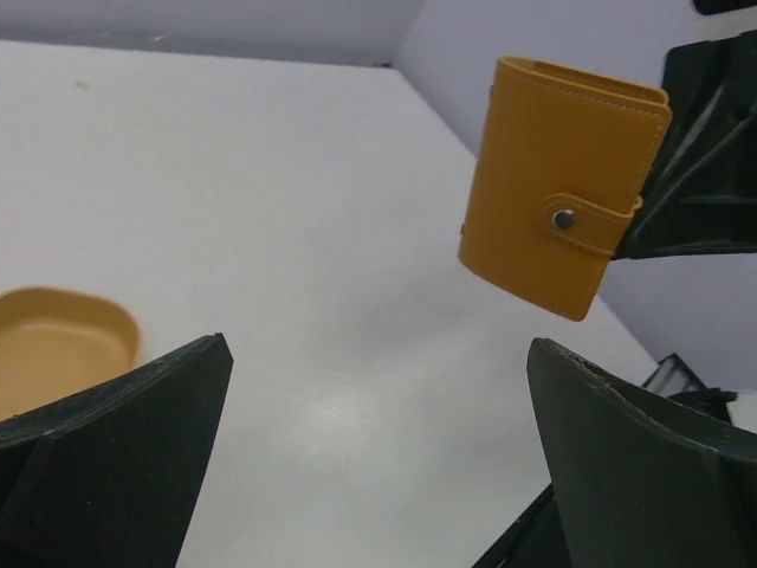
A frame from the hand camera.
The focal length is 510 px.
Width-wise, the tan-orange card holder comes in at 2.8 in.
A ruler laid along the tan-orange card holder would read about 4.1 in.
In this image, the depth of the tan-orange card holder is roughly 8.1 in.
